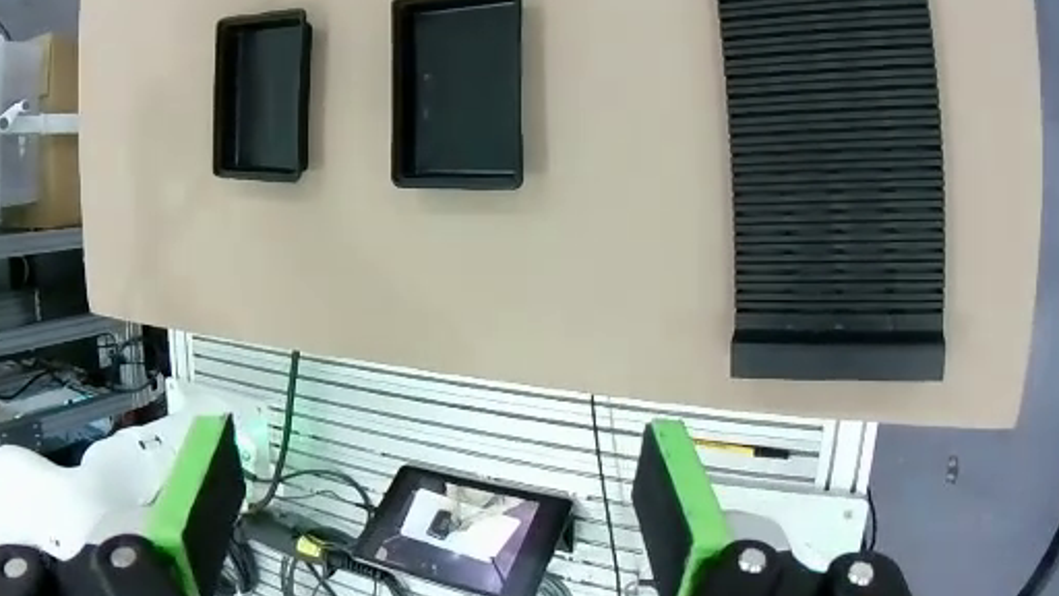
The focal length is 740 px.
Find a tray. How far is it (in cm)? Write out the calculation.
Pixel: (458, 137)
Opposite edges: (394, 86), (520, 86)
Size in the image = 520 - 394 = 126 px
Real size ~ 12.5 cm
Distance from the camera = focal length * real size / size in the image = 740 * 12.5 / 126 = 73.4 cm
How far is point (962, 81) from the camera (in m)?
0.47
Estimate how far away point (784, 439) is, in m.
0.70
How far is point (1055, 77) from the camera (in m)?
1.05
